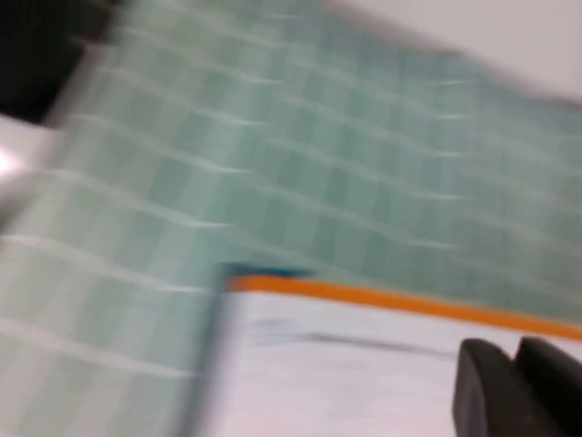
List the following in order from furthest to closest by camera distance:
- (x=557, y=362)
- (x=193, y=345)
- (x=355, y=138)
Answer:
1. (x=355, y=138)
2. (x=193, y=345)
3. (x=557, y=362)

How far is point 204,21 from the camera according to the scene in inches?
18.21

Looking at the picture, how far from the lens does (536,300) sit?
400 millimetres

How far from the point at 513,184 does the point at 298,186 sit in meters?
0.189

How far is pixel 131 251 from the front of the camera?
327 millimetres

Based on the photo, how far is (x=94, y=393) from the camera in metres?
0.278

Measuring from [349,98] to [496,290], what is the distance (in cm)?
19.2

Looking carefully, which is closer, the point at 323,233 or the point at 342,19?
the point at 323,233

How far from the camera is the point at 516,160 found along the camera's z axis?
0.472 metres

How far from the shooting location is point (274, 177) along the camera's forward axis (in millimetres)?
391

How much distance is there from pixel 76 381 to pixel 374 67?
36.2cm

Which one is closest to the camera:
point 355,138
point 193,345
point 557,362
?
point 557,362

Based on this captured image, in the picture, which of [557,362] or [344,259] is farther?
[344,259]

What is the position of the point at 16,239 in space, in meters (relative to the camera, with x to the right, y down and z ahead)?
(-0.148, 0.008, 0.308)

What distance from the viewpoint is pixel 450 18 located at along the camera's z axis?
0.551 metres

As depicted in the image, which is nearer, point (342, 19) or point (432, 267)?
point (432, 267)

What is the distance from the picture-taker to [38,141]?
352mm

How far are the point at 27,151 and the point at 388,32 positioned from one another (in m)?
0.352

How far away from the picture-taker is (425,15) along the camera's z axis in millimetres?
546

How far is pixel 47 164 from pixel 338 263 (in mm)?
194

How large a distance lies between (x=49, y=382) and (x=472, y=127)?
38.0 centimetres

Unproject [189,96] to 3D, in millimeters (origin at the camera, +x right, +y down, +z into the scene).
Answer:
(-70, -96, 410)

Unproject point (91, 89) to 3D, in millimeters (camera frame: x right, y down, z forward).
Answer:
(-134, -94, 385)
